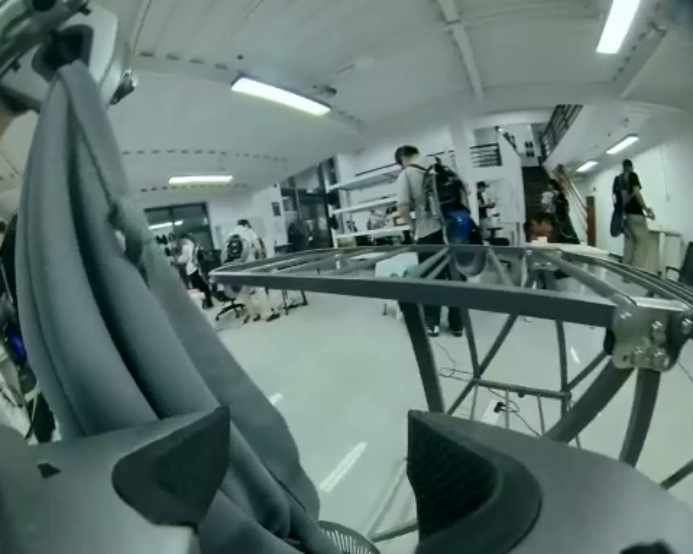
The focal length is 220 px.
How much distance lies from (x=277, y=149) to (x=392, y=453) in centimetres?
466.2

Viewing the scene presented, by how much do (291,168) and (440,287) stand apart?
209.14 inches

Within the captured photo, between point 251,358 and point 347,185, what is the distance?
3.026m

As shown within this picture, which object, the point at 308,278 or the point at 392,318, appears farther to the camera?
the point at 392,318

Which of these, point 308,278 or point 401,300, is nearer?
point 401,300

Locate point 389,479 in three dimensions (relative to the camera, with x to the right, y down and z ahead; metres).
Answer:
(0.215, 0.853, 0.701)

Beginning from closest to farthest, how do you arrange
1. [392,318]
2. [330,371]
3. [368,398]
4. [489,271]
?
[368,398], [330,371], [392,318], [489,271]

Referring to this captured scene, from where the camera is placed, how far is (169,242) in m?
4.182

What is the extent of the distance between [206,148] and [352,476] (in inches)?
172.98

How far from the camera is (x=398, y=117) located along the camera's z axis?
3244 millimetres

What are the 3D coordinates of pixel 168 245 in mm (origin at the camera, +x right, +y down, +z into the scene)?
(-4111, -875, 4155)

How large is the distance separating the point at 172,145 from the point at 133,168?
92.9cm

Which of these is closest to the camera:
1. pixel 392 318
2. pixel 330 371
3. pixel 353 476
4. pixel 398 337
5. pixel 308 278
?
pixel 308 278

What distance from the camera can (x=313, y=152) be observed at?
166.11 inches

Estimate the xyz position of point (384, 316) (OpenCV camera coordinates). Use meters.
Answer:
(0.467, 0.472, 2.644)

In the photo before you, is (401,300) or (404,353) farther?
(404,353)

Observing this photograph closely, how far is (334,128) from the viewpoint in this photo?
3402mm

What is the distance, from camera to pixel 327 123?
321.8 cm

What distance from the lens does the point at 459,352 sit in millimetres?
1659

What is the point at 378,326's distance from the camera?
2.348 metres

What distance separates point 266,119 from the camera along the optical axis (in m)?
2.704

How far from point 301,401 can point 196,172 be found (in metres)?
4.708

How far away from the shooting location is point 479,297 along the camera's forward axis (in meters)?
0.179
